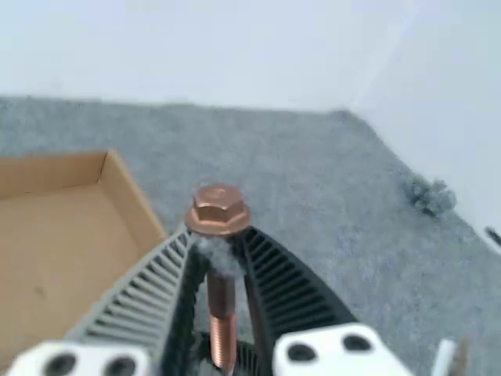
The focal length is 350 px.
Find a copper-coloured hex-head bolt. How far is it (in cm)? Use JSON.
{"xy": [218, 213], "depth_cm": 10.7}
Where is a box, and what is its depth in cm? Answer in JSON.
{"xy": [79, 222], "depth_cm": 28.1}
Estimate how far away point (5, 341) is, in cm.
20.6
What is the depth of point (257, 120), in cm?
51.4
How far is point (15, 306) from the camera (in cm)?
22.1
